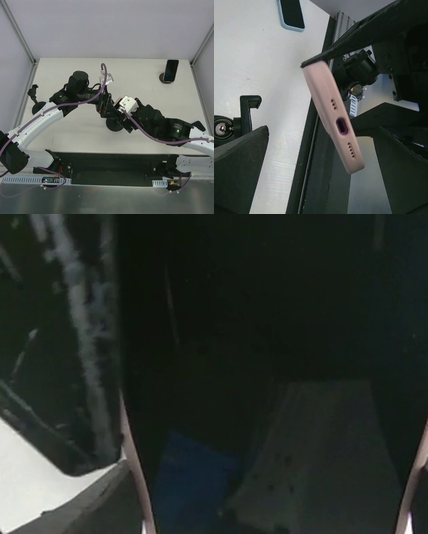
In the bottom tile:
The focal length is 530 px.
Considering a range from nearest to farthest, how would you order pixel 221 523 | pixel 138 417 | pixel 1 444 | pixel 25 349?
pixel 25 349 → pixel 138 417 → pixel 221 523 → pixel 1 444

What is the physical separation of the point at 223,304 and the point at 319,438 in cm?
4.1

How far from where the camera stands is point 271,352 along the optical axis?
11.2cm

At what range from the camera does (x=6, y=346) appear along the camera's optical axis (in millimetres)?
82

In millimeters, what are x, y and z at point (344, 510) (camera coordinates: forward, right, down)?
(138, 35, 37)

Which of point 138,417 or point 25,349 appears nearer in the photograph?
point 25,349

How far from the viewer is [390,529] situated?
14.0 cm

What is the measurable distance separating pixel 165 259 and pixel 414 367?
0.056m

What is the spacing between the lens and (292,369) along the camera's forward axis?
0.113 metres

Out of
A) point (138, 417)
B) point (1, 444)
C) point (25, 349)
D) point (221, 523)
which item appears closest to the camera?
point (25, 349)

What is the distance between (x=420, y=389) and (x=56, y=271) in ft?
0.259

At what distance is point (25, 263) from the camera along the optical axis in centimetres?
7.3

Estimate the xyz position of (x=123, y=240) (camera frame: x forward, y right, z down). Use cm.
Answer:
(10.0, -1.6, -2.4)

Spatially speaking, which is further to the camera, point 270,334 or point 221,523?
point 221,523

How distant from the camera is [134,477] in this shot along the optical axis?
13.4cm

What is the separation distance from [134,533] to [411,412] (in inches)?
2.85

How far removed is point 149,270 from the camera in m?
0.103

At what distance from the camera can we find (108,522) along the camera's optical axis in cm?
11.2

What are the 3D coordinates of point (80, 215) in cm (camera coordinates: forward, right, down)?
(6.8, -1.6, -1.9)

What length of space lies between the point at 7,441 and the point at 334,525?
29.6 centimetres

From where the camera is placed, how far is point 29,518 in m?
0.371

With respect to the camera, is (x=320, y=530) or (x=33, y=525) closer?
(x=33, y=525)
